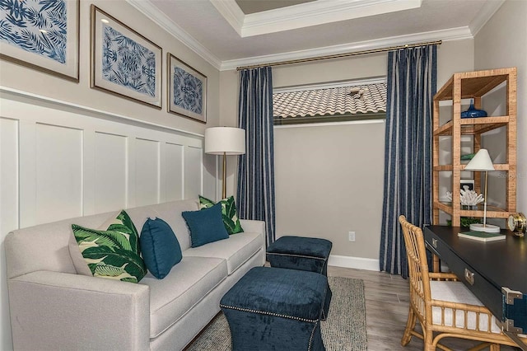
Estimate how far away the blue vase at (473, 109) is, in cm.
229.5
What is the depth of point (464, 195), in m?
2.23
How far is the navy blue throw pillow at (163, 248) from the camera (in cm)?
176.6
